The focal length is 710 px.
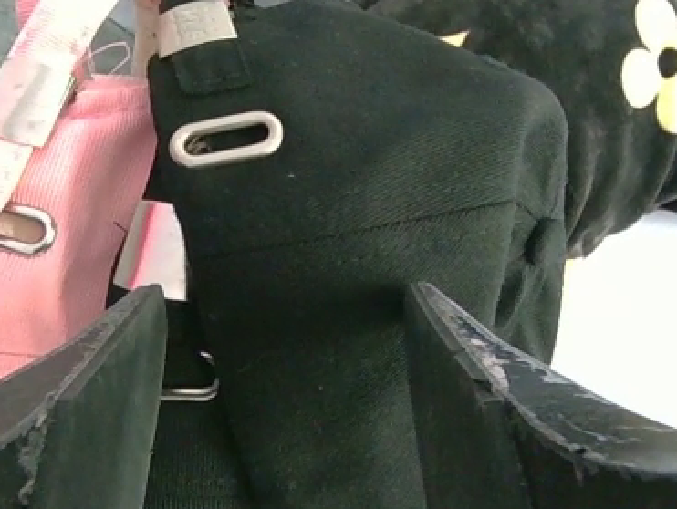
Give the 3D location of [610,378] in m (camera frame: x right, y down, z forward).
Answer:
(0.277, 0.126, 0.755)

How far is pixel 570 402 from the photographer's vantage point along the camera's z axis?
0.088m

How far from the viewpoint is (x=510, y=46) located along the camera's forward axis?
588 mm

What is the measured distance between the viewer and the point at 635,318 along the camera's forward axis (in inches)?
29.78

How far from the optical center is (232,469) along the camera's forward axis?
0.547 feet

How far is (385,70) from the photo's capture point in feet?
0.556

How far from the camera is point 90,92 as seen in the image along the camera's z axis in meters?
0.166

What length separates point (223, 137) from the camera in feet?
0.495

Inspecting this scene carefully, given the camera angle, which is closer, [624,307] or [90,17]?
[90,17]

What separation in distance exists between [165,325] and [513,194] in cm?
8.3

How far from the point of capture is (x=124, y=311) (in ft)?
0.401

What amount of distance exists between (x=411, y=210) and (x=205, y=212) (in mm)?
43

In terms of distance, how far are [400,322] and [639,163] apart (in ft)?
1.796

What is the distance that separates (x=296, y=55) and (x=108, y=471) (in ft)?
0.340

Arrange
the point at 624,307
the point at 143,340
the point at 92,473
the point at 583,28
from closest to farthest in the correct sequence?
the point at 92,473
the point at 143,340
the point at 583,28
the point at 624,307

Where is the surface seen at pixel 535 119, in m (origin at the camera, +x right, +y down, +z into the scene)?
(0.048, -0.033, 0.177)

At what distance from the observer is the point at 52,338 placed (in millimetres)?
158

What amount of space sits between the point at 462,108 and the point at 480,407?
93mm

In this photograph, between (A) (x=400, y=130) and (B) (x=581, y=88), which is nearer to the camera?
(A) (x=400, y=130)

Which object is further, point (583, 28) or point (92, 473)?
point (583, 28)

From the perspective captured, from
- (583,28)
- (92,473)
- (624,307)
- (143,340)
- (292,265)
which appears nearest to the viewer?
(92,473)

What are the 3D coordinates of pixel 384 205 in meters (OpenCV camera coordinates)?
(0.009, -0.011, 0.151)

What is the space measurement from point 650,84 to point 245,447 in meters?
0.564
